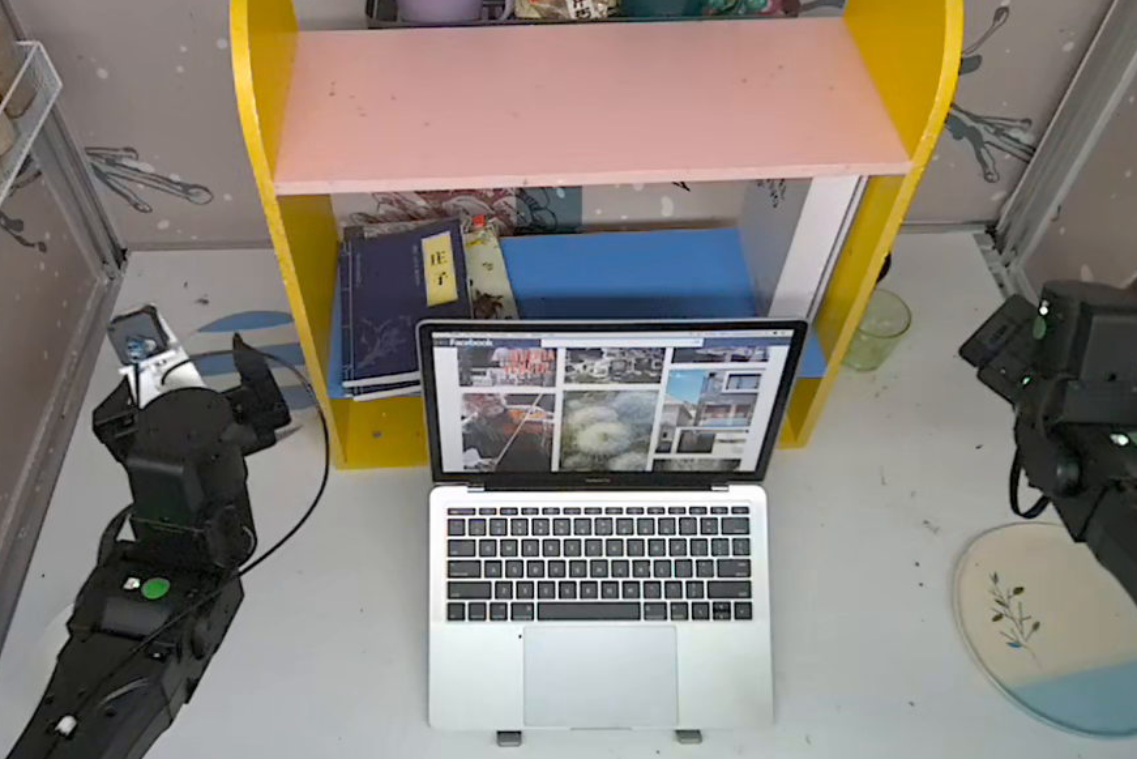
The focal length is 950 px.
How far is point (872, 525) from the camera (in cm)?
98.2
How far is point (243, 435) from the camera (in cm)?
70.8
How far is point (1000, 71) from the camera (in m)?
1.11
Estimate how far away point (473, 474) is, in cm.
84.9
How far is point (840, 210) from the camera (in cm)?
83.7
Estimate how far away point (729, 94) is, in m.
0.78
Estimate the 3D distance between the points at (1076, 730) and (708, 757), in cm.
32.4
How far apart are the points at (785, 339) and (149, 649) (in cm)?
49.3
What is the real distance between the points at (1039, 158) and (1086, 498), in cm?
74.4
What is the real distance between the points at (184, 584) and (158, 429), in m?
0.09
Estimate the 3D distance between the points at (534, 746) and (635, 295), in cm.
44.0
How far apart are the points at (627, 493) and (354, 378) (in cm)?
27.6
